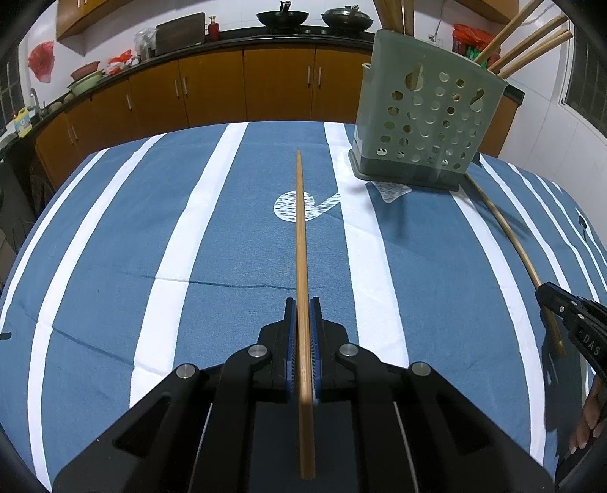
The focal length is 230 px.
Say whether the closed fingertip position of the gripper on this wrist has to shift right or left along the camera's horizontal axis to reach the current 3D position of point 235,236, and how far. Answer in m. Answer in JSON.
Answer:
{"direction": "left", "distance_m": 0.048}

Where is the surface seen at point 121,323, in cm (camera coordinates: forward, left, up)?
(11.3, 11.8, -5.1)

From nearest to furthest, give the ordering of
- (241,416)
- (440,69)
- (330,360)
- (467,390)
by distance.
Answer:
(241,416) < (330,360) < (467,390) < (440,69)

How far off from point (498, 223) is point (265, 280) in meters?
0.248

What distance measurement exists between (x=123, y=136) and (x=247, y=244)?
1735 millimetres

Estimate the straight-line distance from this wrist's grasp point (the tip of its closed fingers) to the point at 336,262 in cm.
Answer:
3.9

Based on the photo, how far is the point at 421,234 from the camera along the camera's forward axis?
0.172 meters

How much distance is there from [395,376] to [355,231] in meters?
0.118

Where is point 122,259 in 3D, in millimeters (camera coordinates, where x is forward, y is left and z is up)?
(143, 141, -10)

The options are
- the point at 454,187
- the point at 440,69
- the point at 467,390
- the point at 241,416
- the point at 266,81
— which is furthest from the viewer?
the point at 266,81

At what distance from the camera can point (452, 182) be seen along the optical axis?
0.214m

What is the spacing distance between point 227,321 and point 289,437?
0.073 meters

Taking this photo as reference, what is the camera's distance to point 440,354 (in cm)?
11.2

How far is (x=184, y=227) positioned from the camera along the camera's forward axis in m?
0.166

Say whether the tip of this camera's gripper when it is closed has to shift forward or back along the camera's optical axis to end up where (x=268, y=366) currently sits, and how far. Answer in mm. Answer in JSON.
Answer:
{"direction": "back", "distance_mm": 59}

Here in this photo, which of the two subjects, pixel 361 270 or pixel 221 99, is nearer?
pixel 361 270

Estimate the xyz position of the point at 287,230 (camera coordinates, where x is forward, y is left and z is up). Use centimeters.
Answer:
(16.8, 1.1, 1.1)

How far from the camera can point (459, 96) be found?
13.4 centimetres

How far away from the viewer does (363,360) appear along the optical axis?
70 millimetres

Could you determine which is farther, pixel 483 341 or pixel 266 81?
pixel 266 81

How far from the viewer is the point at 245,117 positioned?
3.917 ft

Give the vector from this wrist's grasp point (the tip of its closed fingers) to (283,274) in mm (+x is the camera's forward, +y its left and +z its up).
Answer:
(14, 12, 17)

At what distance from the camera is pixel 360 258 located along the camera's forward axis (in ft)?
0.507

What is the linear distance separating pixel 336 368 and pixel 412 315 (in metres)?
0.082

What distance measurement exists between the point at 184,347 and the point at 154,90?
152.9 cm

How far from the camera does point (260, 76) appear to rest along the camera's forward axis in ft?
3.280
